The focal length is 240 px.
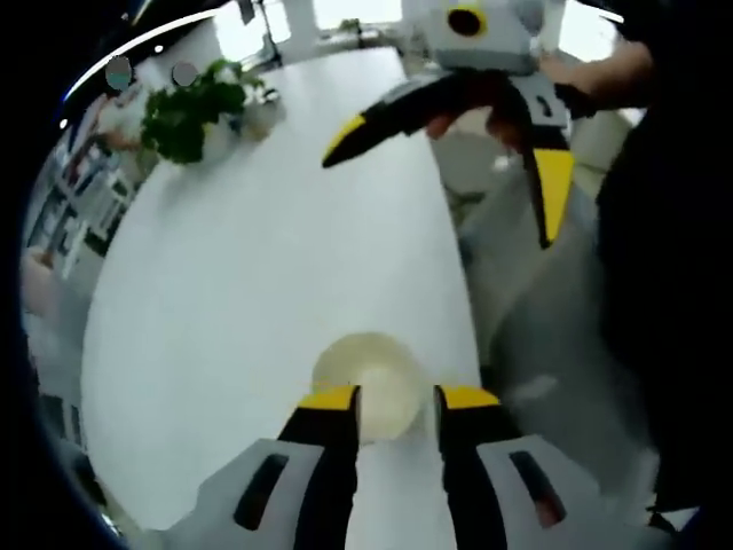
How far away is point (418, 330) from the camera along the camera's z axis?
27.4cm

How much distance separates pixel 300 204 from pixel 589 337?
432 millimetres

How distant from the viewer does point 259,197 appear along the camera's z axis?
0.400m

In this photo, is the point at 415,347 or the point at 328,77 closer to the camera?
the point at 415,347

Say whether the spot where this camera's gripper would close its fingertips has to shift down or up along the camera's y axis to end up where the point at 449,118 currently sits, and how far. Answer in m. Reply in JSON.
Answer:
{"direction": "up", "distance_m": 0.186}

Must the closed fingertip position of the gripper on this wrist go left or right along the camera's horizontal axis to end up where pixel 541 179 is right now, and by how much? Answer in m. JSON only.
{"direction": "right", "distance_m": 0.071}

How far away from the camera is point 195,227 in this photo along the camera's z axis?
388 mm

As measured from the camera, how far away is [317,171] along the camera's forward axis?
1.365ft

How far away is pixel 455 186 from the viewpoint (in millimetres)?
827

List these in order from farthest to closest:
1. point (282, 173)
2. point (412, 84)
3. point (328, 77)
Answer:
point (328, 77) → point (282, 173) → point (412, 84)

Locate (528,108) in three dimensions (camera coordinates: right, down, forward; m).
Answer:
(0.077, -0.097, 0.095)

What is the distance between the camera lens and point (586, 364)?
154mm

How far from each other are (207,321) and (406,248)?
0.320 meters

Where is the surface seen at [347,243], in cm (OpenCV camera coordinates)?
(-6.0, -5.3, 33.4)

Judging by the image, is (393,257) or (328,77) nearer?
(393,257)

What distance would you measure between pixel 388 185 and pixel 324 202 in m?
0.109

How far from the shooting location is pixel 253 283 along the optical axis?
12.44 inches

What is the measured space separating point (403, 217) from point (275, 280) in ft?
0.675

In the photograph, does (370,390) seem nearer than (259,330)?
Yes

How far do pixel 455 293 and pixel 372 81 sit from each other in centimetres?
82.9

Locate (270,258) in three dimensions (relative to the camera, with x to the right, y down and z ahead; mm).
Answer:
(-179, -35, 333)

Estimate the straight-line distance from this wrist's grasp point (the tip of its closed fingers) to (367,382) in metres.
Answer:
0.040

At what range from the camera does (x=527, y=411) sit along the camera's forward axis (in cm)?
20.5

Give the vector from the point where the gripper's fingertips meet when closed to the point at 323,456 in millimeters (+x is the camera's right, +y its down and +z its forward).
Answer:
(-18, 2, -67)

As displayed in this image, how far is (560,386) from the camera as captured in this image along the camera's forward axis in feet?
0.580

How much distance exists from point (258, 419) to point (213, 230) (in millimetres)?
354

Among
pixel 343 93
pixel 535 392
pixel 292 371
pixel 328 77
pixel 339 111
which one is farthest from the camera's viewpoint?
pixel 328 77
